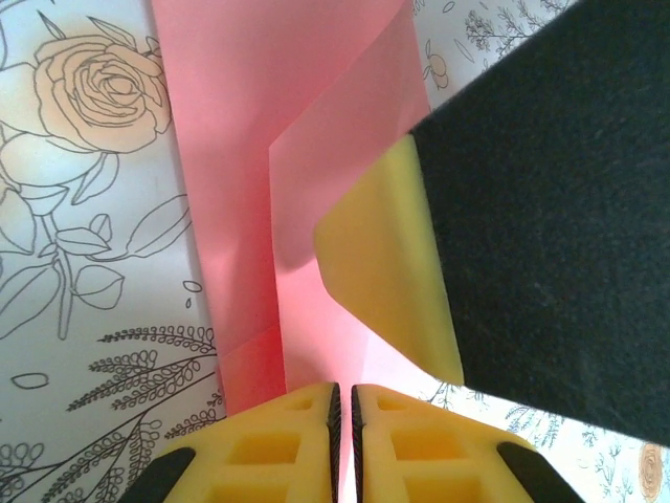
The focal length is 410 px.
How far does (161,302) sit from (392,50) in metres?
0.11

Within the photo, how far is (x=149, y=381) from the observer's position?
0.289ft

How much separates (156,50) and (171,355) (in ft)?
0.23

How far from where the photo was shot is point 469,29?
17.6 centimetres

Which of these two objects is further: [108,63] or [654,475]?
[654,475]

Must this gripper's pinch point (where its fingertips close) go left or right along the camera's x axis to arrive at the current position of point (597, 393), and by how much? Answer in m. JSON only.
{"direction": "right", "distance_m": 0.029}

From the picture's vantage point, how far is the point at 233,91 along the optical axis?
0.11 m

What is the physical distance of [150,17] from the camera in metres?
0.10

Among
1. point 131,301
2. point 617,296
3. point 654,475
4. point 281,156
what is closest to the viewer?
point 617,296

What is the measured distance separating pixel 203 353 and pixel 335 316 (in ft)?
0.12

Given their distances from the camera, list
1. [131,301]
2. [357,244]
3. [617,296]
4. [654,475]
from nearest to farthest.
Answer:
[617,296] → [357,244] → [131,301] → [654,475]

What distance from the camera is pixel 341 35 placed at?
131 mm

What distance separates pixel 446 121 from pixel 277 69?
8.0 centimetres

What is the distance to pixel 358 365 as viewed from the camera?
0.12 metres

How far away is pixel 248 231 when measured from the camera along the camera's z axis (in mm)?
105

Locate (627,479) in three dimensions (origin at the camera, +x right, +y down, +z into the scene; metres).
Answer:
(0.162, 0.128, 0.227)

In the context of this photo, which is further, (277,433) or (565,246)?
(277,433)

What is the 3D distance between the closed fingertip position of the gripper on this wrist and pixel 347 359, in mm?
21

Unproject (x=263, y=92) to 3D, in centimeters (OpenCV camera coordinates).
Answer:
(-2.1, -4.4, 11.2)

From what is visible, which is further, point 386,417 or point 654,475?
point 654,475

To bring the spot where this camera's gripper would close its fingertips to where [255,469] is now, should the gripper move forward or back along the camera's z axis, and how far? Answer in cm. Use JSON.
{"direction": "back", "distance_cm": 3.5}

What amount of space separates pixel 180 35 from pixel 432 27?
0.10m

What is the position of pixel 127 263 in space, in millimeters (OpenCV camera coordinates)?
(-46, 2, 88)

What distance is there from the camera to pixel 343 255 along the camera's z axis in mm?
73

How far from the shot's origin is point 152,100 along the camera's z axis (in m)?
0.09

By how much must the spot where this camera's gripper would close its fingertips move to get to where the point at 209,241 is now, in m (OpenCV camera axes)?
(-0.033, -0.037, 0.005)

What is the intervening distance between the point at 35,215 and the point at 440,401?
12.9cm
